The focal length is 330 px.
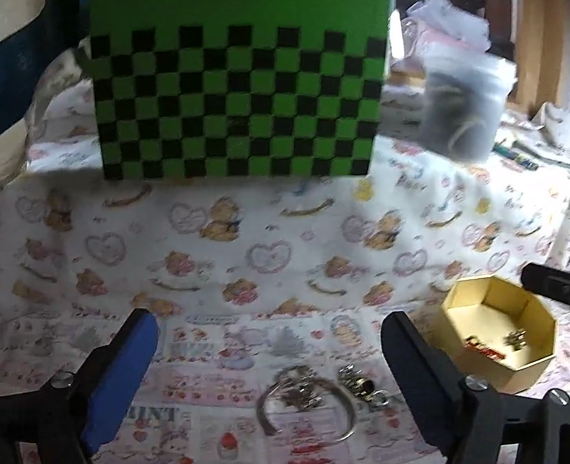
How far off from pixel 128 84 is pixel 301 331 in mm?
228

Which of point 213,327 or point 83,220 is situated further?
point 213,327

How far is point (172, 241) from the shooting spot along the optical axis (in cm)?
23.6

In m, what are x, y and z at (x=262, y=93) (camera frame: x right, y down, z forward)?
(-0.012, -0.077, 0.171)

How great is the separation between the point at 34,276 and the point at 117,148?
164 mm

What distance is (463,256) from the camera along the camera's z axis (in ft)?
0.98

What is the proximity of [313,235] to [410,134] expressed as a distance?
16.5 centimetres

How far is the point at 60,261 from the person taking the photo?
228 millimetres

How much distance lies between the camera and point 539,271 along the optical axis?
16.2 cm

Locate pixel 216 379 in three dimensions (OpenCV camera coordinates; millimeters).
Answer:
(-50, 109, 222)

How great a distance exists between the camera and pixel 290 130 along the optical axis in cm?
18.7

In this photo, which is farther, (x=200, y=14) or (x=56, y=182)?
(x=56, y=182)

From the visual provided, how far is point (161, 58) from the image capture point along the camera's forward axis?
0.490 feet

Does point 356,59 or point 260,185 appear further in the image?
point 260,185

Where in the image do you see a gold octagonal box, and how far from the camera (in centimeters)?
(501,339), 25.9 centimeters

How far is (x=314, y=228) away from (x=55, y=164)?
0.21 m

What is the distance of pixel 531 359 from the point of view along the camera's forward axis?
0.23 meters

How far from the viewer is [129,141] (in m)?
0.17
